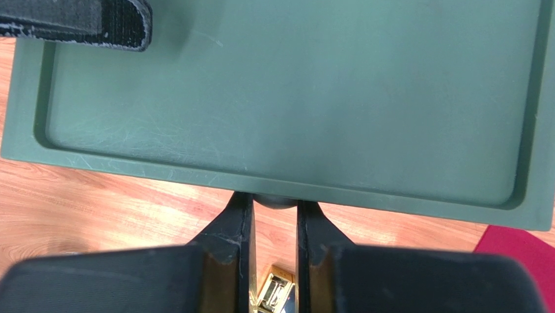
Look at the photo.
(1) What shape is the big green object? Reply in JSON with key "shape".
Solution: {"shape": "rectangular"}
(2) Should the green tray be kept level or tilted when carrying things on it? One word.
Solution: Level
(3) How far away from the viewer does the spot at [468, 193] sit? [centimetres] Return JSON.
Solution: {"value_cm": 10.4}
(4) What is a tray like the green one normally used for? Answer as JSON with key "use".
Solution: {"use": "holding or carrying items"}
(5) Depth reading at the spot at [517, 109]? [centimetres] Return JSON.
Solution: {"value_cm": 10.3}
